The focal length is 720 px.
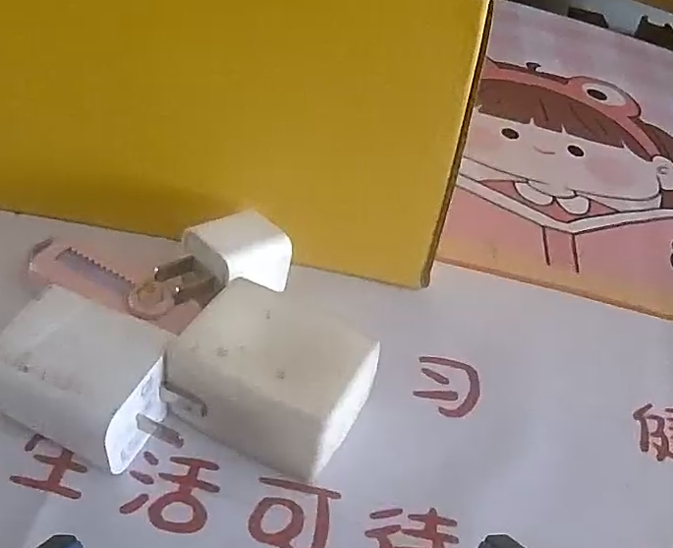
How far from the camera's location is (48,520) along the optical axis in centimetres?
19.0

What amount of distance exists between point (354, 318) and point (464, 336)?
4.1 centimetres

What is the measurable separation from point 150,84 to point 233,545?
0.494 ft

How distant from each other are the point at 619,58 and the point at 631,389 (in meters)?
0.327

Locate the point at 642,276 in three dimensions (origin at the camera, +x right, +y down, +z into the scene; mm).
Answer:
(136, -2, 307)

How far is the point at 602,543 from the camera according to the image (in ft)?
0.678

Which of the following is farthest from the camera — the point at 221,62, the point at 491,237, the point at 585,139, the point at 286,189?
the point at 585,139

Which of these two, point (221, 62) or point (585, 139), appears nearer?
point (221, 62)

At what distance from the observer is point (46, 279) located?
24.4cm

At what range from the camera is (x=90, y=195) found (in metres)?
0.274

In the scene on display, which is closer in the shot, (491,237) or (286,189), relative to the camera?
(286,189)

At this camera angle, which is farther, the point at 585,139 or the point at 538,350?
the point at 585,139

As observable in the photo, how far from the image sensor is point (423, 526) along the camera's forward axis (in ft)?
0.672

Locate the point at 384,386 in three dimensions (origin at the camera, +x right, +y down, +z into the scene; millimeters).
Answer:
(16, 37, 243)

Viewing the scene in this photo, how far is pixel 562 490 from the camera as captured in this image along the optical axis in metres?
0.220

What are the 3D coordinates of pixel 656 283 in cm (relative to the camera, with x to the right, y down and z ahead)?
(14.2, 0.1, 30.4)

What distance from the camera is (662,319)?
289 mm

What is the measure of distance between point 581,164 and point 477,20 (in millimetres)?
187

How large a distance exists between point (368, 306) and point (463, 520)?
0.091 m

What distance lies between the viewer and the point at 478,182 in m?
0.342

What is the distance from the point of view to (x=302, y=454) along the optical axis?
0.661ft

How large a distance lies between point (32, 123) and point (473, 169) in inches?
7.92

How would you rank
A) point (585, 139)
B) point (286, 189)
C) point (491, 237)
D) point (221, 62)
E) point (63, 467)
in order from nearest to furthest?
point (63, 467) → point (221, 62) → point (286, 189) → point (491, 237) → point (585, 139)
